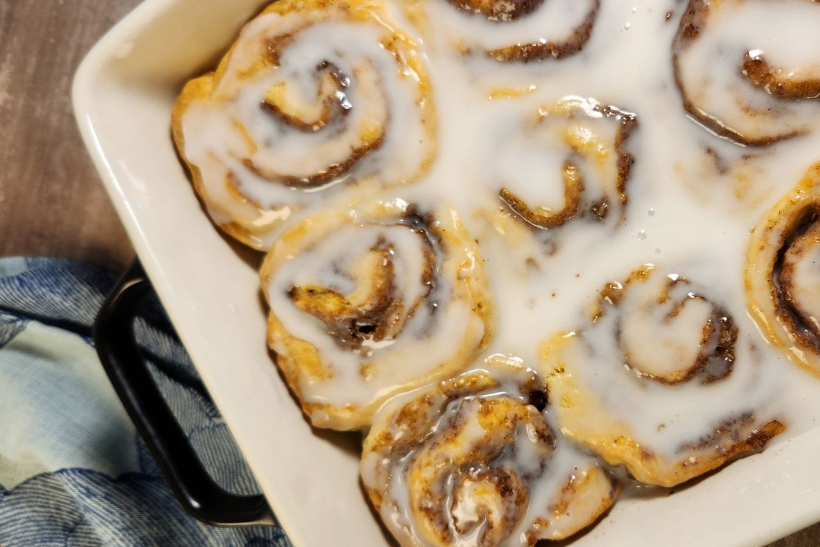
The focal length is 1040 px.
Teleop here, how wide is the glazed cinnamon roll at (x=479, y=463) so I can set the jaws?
roughly 83 mm
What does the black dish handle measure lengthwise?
roughly 85 mm
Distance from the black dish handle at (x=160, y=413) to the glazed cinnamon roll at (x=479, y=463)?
roughly 109 mm
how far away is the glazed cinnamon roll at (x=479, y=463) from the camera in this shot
roughly 334 mm
